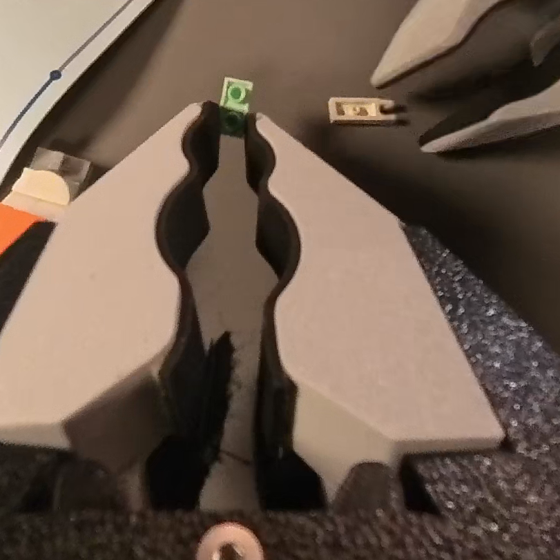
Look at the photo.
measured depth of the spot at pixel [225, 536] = 0.06 m.
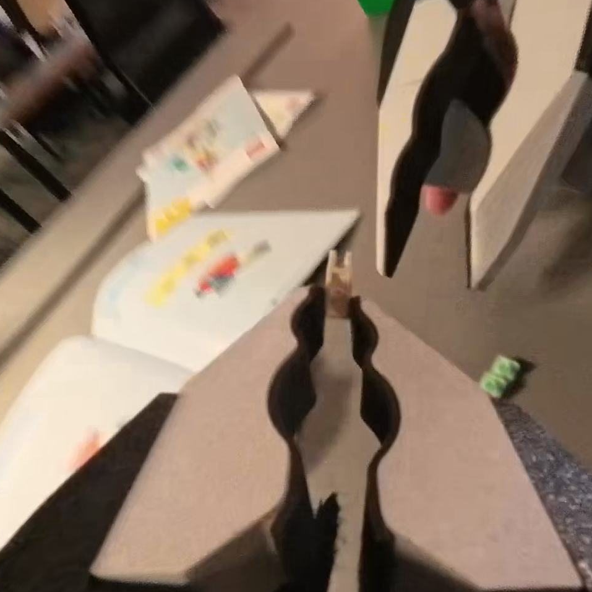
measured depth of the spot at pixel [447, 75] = 0.19 m.
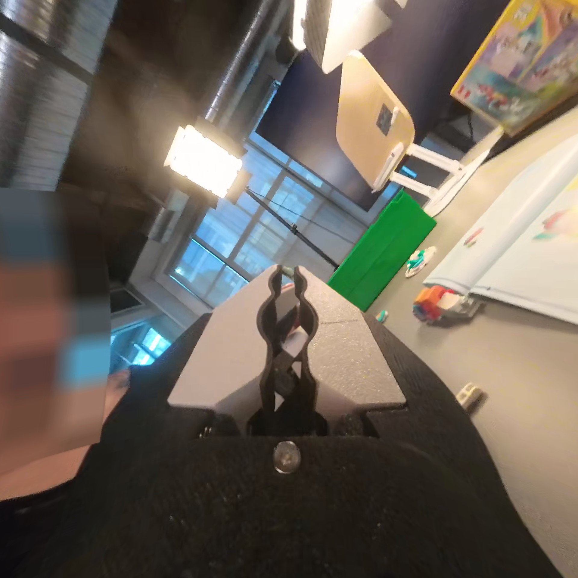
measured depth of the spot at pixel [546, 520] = 0.09 m.
